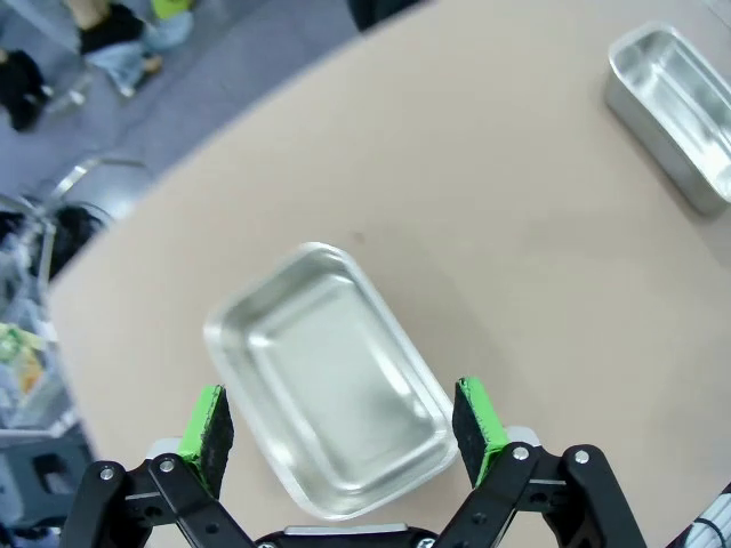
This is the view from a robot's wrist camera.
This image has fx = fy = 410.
### Estimate how far from the lens the surface at (302, 449) is. Measure in mm. Answer in JSON.
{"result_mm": 332}

### Could you tell me how far apart the surface at (235, 291) and the surface at (683, 128) really are? Measure in mm. Answer in JSON.
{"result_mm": 483}

### Where along the depth axis is the surface at (135, 176), counting from the camera? Measure in mm. Answer in JSON.
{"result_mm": 1522}

